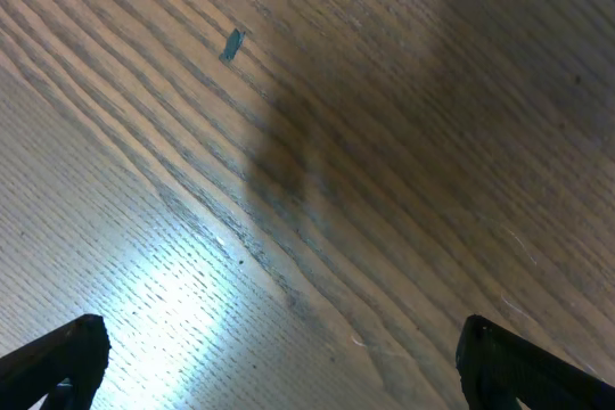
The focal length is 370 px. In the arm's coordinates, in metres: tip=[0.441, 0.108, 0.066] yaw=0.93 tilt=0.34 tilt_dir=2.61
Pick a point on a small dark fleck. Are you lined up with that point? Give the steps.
Small dark fleck: at (234, 43)
Going straight down, the gripper lands at: (280, 256)
Offset right in the picture ≈ -0.022 m
Offset up in the picture ≈ 0.096 m
Picture right, in the arm's axes = (cos(yaw), sin(yaw)) = (cos(0.93), sin(0.93)) = (0.598, 0.802)
Picture up, in the arm's axes = (-sin(yaw), cos(yaw)) = (-0.802, 0.598)
Move = offset right × picture right + offset up × picture up = -0.022 × (0.598, 0.802) + 0.096 × (-0.802, 0.598) = (-0.090, 0.040) m
Target = tip + move = (0.441, 0.108) + (-0.090, 0.040) = (0.351, 0.148) m
Distance to move = √((-0.090)² + 0.040²) = 0.098 m
Lined up (within 0.02 m)? 0.098 ≥ 0.02, so no
